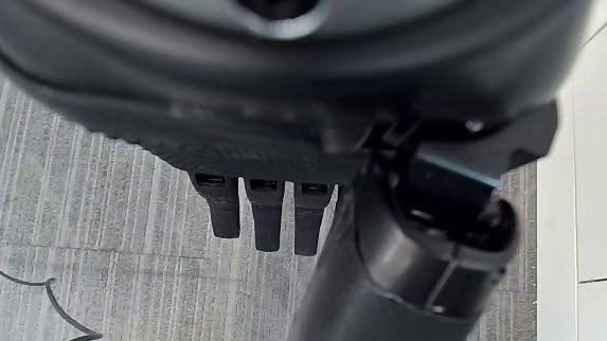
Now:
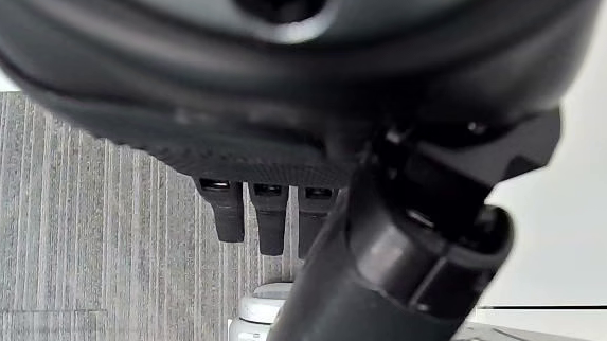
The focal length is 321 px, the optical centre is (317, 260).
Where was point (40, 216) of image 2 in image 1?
[154, 165]
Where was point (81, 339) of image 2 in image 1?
[183, 284]
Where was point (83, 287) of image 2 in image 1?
[189, 235]
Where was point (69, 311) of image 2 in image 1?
[174, 257]
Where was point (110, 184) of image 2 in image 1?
hidden
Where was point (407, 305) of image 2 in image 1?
on the gripper
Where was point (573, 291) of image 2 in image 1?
out of view
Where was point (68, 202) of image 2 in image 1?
hidden
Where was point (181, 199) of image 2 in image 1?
hidden
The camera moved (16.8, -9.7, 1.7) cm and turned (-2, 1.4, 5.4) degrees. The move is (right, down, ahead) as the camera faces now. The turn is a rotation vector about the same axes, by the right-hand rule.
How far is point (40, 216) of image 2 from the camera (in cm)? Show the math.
Same point in image 1: (154, 165)
Lens distortion: small
Without the rotation = (154, 165) rotated by (2, -1.4, -5.4) degrees = (133, 168)
Parallax in x = 133 - 40 = 93 px
Pixels from centre = 133 - 317 = -184 px
Depth = (focal length * move right - pixels from centre * move ahead) / parallax = (321 * 16.8 - (-184) * 1.7) / 93 = (5392.8 - (-312.8)) / 93 = 5705.6 / 93 = 61.4 cm
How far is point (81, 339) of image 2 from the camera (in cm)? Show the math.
Same point in image 1: (183, 284)
Lens distortion: small
Without the rotation = (183, 284) rotated by (2, -1.4, -5.4) degrees = (176, 286)
Parallax in x = 176 - 81 = 95 px
Pixels from centre = 176 - 317 = -141 px
Depth = (focal length * move right - pixels from centre * move ahead) / parallax = (321 * 16.8 - (-141) * 1.7) / 95 = (5392.8 - (-239.7)) / 95 = 5632.5 / 95 = 59.3 cm
